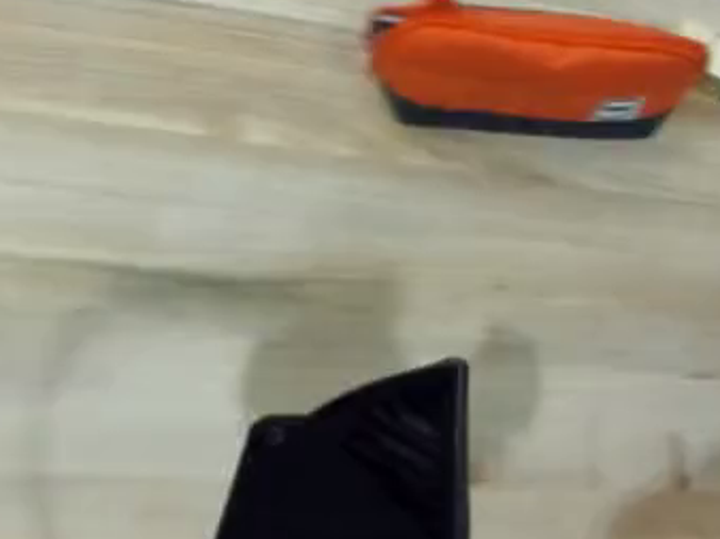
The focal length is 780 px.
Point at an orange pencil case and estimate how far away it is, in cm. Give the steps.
Location: (529, 71)
Edge pixels: (372, 53), (697, 80)
Apparent span = √((697 - 372)² + (80 - 53)²) = 326 px
True span ≈ 22.6 cm
Distance from the camera = focal length × true span / apparent span = 780 × 22.6 / 326 = 54.1 cm
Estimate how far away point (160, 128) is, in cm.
51.8
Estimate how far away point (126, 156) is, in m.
0.512
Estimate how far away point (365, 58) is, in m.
0.556
